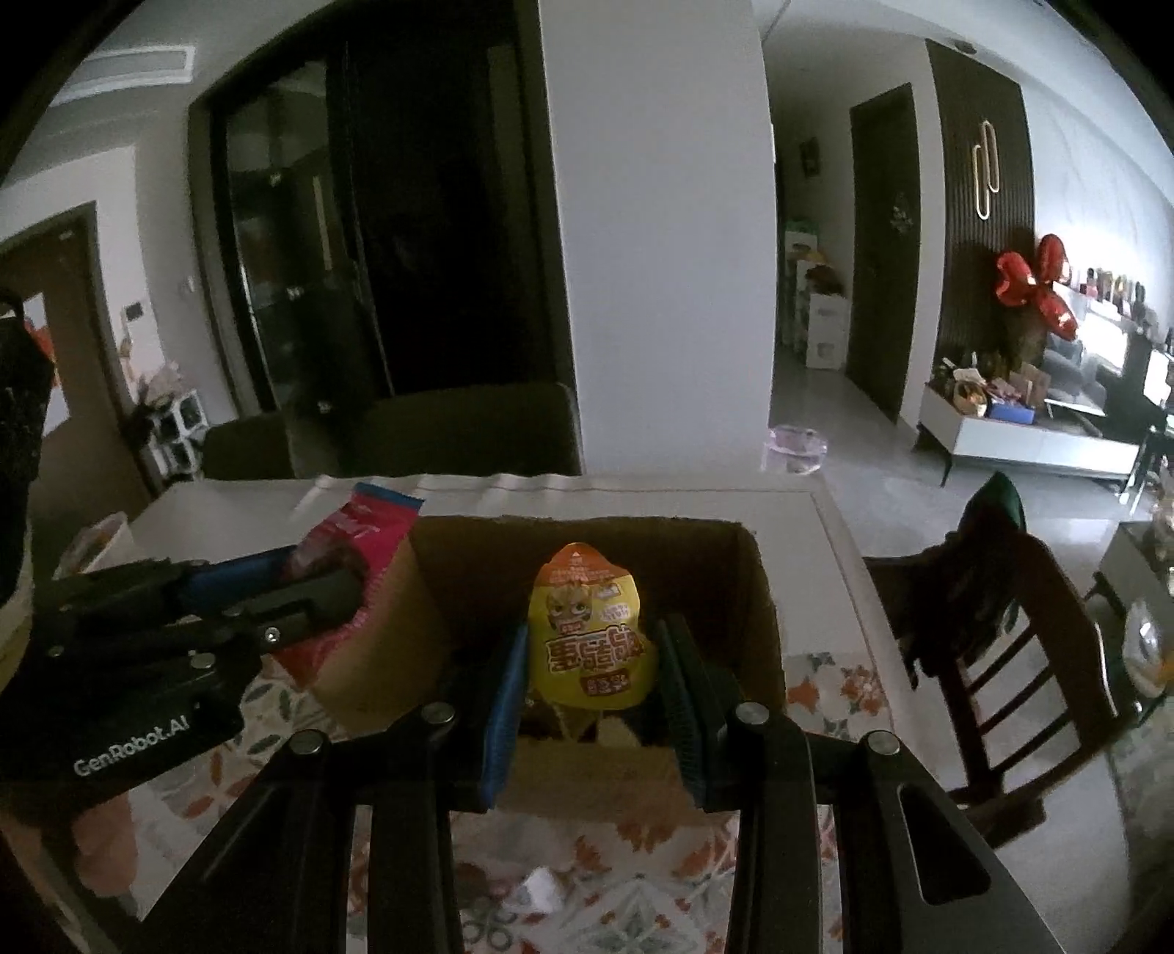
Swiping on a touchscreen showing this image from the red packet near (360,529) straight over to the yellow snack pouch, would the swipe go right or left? right
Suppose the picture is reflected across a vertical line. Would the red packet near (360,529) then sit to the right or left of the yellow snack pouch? right
